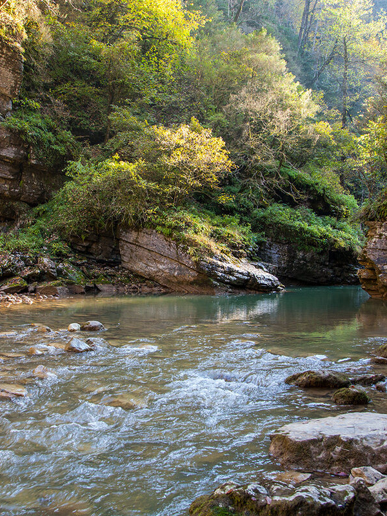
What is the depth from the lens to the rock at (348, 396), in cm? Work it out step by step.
Edges: (331, 398), (369, 398)
Actual span parallel to the image plane ≈ 36.9 cm
Span in the image = 369 − 331 = 38 px
Focal length ≈ 390 px
Depth = focal length × actual span ÷ span in the image = 390 × 36.9 ÷ 38 = 378.7 cm
